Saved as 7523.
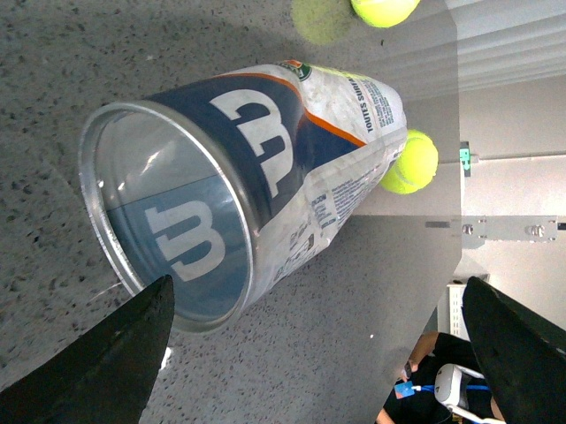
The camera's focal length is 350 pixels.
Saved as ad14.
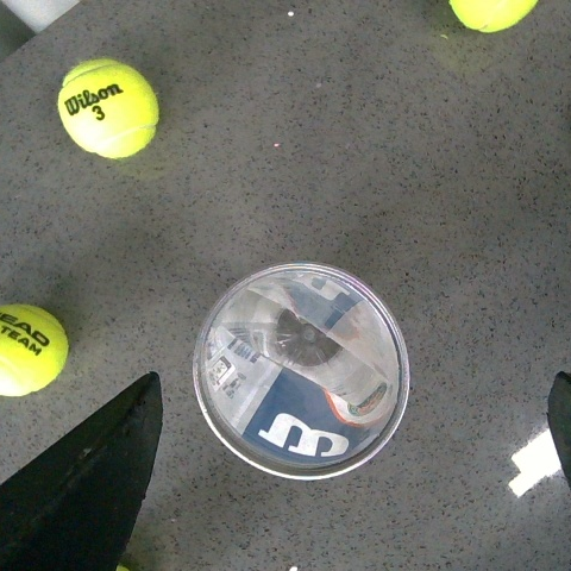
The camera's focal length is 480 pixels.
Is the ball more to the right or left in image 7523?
right
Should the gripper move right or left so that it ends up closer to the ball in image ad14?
left
